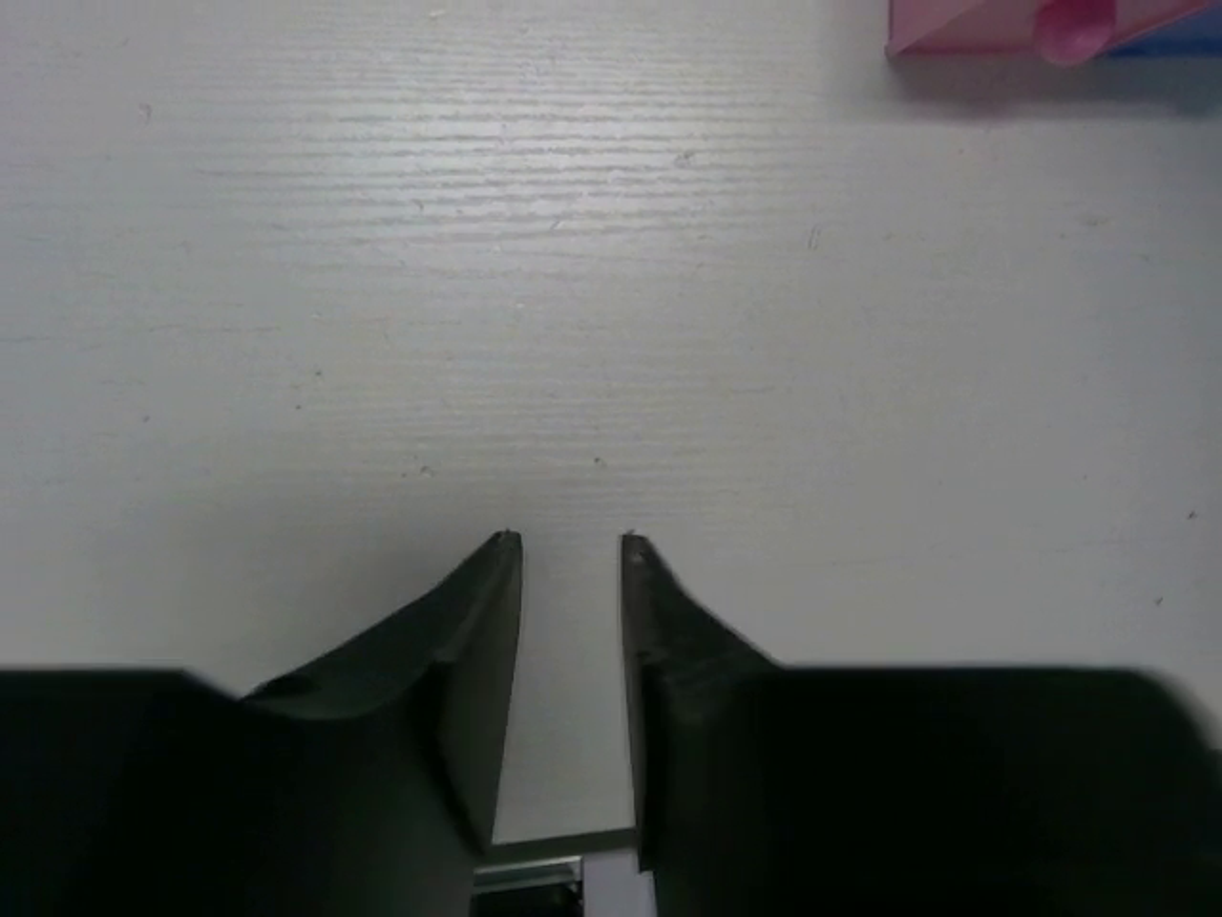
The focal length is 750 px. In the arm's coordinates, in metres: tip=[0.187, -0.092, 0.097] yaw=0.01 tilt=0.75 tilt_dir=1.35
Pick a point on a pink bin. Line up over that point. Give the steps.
Pink bin: at (963, 31)
Where the gripper would land: (521, 475)
Error right in the picture: about 0.127 m
Error up in the picture: about 0.132 m
Picture right, in the arm's axes = (cos(yaw), sin(yaw)) = (cos(0.01), sin(0.01)) = (1.000, 0.010)
Picture up, in the arm's axes = (-sin(yaw), cos(yaw)) = (-0.010, 1.000)
Move = error right * picture right + error up * picture up = 0.127 * (1.000, 0.010) + 0.132 * (-0.010, 1.000) = (0.126, 0.133) m
Target = tip + move = (0.187, -0.092) + (0.126, 0.133) = (0.313, 0.041) m
Length of the move = sqrt(0.126^2 + 0.133^2) = 0.183 m
Lined up to begin with (within 0.02 m)? 0.183 >= 0.02, so no
